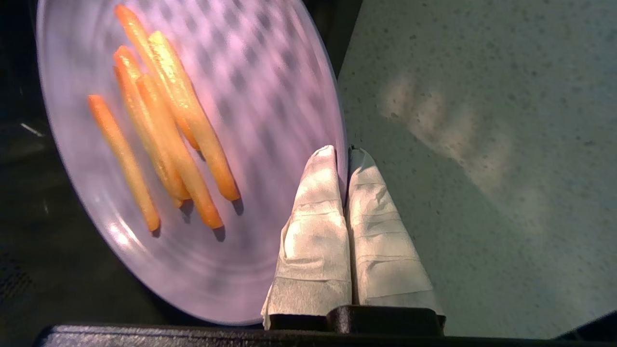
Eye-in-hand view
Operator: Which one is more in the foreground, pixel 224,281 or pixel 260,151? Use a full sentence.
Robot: Pixel 224,281 and pixel 260,151 differ in depth, and the closer of them is pixel 260,151.
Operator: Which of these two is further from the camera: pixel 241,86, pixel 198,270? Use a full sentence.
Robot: Measured from the camera, the farther of pixel 241,86 and pixel 198,270 is pixel 198,270.
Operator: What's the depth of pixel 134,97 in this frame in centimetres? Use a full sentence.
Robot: The picture puts pixel 134,97 at a depth of 16.8 cm.
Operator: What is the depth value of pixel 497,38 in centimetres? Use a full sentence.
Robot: From the lens, pixel 497,38 is about 16.8 cm away.
